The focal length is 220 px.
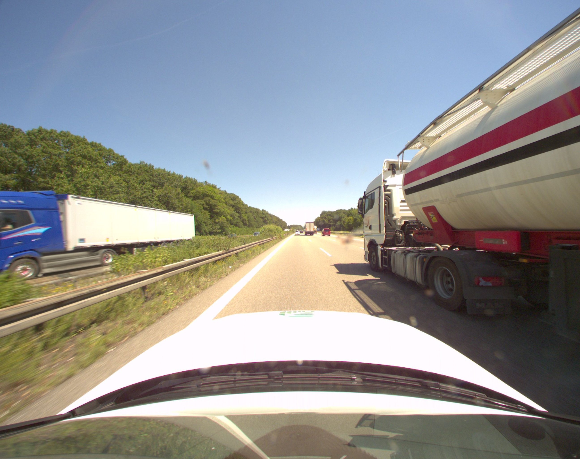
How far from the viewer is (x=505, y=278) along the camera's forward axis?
2909 millimetres

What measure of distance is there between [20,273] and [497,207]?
709cm

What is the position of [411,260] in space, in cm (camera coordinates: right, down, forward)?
(289, 77, 533)

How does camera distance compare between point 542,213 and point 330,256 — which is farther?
point 330,256

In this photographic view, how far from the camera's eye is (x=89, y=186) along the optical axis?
32.3 m

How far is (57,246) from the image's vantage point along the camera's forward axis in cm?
1050

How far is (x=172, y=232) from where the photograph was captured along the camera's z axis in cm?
2029

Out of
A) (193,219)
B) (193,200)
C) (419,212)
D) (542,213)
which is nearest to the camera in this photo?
(542,213)

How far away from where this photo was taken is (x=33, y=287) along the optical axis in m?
3.04

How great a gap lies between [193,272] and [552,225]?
788cm

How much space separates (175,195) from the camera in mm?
53954

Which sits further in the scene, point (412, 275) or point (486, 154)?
point (412, 275)

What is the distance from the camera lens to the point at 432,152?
15.0 feet

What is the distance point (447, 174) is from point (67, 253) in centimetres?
1645

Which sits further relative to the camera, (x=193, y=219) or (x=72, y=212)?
(x=193, y=219)

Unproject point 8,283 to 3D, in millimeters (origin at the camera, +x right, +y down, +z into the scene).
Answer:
(-3821, 730, 2900)

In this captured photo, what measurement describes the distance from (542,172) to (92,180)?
46.4m

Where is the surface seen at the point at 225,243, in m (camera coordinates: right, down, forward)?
(-3.15, 0.67, 9.99)

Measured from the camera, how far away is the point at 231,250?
1072cm

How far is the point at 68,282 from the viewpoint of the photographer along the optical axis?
373 cm

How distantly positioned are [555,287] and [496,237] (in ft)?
4.18

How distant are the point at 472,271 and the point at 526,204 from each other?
1170 millimetres

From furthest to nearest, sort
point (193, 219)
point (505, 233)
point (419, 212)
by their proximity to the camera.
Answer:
1. point (193, 219)
2. point (419, 212)
3. point (505, 233)
